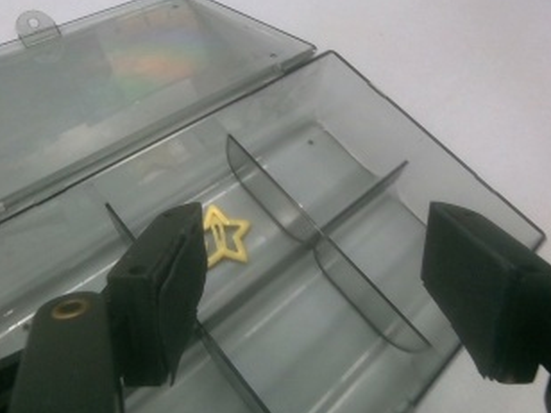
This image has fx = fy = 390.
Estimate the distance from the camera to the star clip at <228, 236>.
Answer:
172 mm
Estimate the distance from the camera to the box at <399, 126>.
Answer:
174 mm
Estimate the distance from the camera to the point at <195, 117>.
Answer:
152 mm
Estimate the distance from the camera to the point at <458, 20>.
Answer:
290 mm
